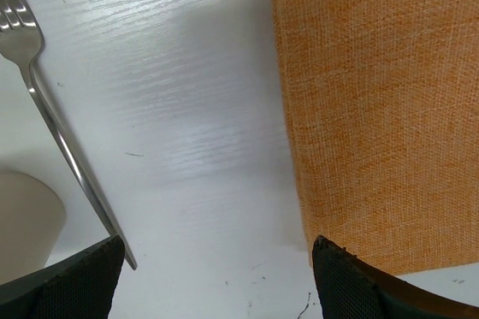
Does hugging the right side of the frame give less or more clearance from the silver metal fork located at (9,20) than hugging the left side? More
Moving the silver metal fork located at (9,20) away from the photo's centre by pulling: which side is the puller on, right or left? Left
